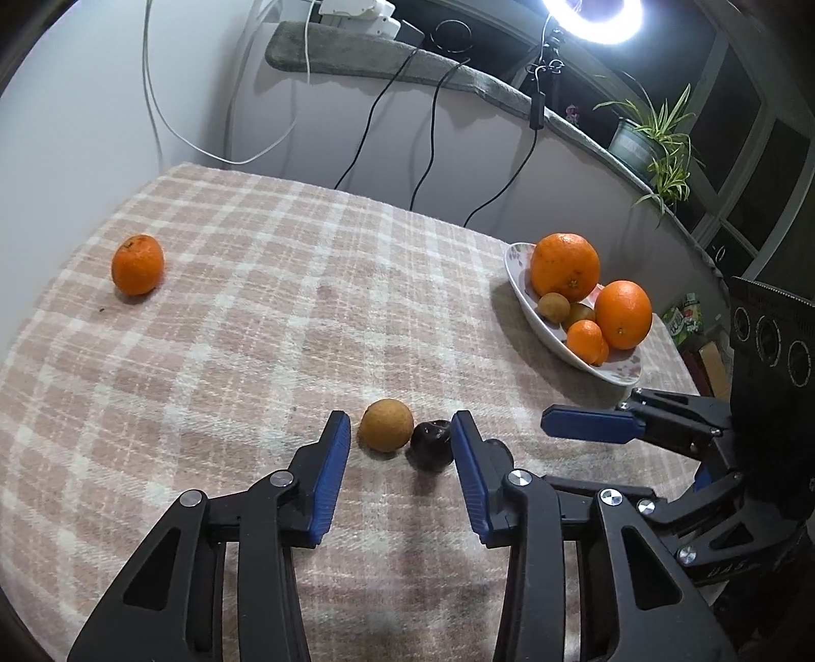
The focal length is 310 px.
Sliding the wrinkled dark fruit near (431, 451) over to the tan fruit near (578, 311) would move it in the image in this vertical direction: up.
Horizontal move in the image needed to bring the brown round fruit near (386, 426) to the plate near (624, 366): right.
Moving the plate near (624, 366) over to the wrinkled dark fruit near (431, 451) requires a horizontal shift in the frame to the left.
